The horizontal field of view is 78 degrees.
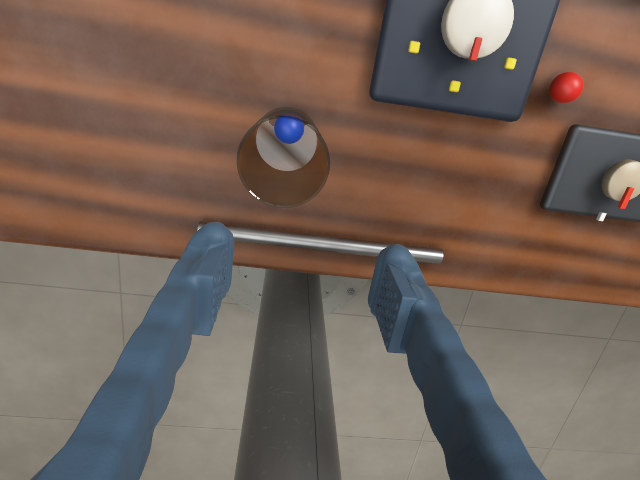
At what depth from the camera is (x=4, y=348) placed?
1391mm

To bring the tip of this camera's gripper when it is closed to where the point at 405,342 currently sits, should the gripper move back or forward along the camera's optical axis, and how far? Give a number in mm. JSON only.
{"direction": "back", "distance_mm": 29}

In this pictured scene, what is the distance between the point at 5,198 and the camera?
0.425 meters

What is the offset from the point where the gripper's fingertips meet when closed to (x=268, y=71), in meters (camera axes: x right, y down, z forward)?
(-0.043, -0.177, 0.212)

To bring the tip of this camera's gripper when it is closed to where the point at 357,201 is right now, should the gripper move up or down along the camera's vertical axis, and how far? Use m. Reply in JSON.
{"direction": "up", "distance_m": 0.056}

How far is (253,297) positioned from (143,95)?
97.6cm

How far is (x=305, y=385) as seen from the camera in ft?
2.061

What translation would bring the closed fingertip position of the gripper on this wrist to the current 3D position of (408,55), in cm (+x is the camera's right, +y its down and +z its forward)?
(9.0, -18.6, 19.6)

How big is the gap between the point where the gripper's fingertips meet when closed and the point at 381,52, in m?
0.279

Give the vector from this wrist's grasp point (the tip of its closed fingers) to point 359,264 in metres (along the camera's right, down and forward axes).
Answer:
(0.055, 0.017, 0.304)

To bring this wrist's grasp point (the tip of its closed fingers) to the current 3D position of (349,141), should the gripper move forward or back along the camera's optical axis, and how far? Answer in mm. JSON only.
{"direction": "forward", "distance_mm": 244}

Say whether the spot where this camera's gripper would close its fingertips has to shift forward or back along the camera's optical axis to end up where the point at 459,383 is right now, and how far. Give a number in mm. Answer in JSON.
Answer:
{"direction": "back", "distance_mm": 69}

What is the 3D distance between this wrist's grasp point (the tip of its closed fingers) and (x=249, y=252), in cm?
30.0

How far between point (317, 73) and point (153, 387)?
14.14 inches

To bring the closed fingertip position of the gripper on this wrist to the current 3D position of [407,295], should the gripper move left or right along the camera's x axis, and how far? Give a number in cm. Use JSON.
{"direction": "right", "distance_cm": 3.9}

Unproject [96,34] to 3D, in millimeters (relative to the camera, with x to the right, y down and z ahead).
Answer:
(-207, -190, 368)

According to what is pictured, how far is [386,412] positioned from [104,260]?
120.2cm

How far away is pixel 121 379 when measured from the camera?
0.091 m

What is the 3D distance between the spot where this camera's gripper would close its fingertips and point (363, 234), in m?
0.295

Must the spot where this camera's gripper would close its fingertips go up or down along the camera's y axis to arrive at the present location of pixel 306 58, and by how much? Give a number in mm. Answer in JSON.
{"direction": "up", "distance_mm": 189}
